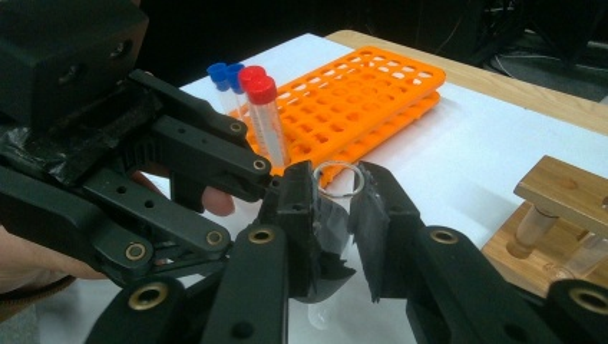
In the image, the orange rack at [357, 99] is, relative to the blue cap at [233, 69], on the right.
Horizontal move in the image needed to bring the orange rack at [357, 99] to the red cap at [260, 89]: left.
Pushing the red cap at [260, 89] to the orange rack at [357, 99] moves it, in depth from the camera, farther
